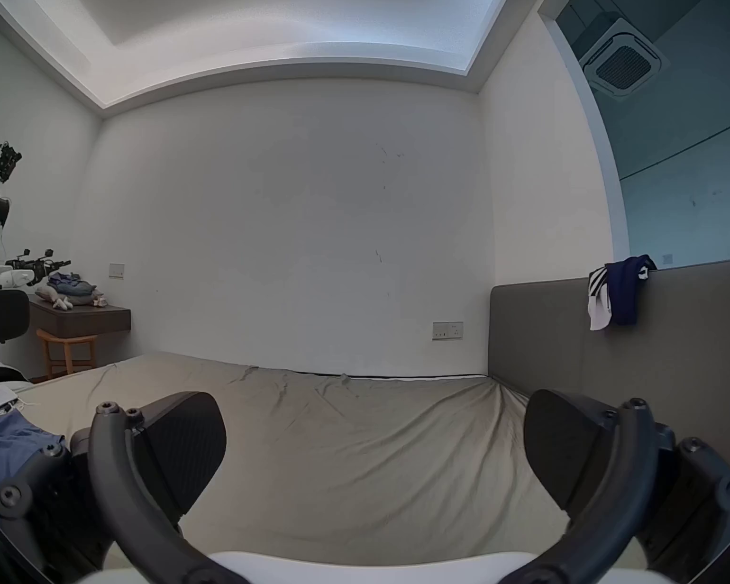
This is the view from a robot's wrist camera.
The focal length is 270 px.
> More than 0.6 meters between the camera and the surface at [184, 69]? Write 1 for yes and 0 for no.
1
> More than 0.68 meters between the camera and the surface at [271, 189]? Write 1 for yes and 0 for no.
1
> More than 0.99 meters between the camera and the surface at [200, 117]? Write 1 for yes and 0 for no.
1
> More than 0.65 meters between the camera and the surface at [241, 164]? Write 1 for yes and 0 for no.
1
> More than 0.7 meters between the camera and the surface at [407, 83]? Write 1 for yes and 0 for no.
1
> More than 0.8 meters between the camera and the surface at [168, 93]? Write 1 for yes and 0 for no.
1
